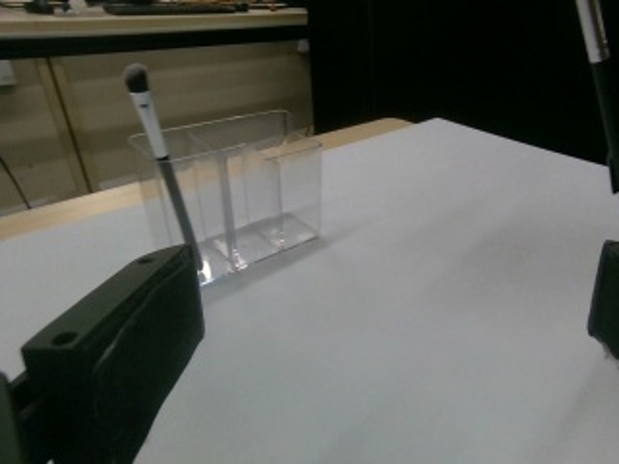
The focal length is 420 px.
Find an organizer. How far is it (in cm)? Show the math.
Position in the image: (244, 163)
Opposite edges: (147, 215), (320, 170)
Size in pixels = √((320 − 147)² + (215 − 170)²) = 179 px
True size ≈ 13.1 cm
Depth = focal length × true size / size in pixels = 420 × 13.1 / 179 = 30.7 cm
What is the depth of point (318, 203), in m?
0.353
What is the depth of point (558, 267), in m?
0.349
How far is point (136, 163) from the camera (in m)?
0.283
